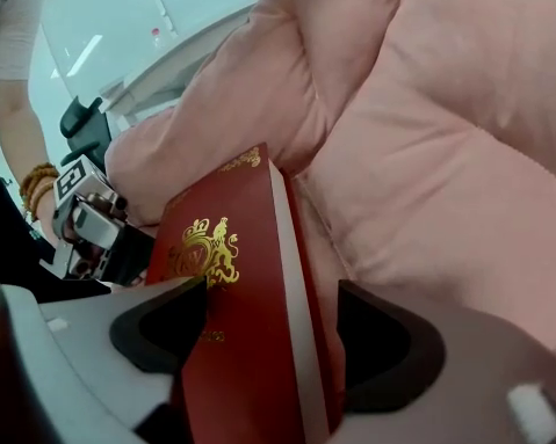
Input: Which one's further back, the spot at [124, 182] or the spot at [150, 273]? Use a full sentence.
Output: Between the spot at [124, 182] and the spot at [150, 273], the more distant from the lens is the spot at [124, 182].
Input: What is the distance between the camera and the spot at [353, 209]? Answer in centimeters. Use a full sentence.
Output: From where the picture was taken, the spot at [353, 209] is about 12.7 cm away.
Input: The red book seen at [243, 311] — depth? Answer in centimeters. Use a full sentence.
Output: Relative to the camera, the red book seen at [243, 311] sits at a depth of 9.1 cm.
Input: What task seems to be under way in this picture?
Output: A gripper seems to be picking up or placing a book on a padded pink surface.
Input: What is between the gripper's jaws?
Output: A dark red book
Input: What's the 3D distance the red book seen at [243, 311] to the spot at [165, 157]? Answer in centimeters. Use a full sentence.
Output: As the crow flies, the red book seen at [243, 311] to the spot at [165, 157] is 21.5 cm.
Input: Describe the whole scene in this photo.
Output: A dark red hardcover book with a gold crest sits against soft, padded pink fabric, between the dark-tipped jaws of a gripper. On the left, another mechanical device with a black-and-white square marker is near a person's wrist wearing a brown band. Pale, shiny surfaces are visible in the upper left background.
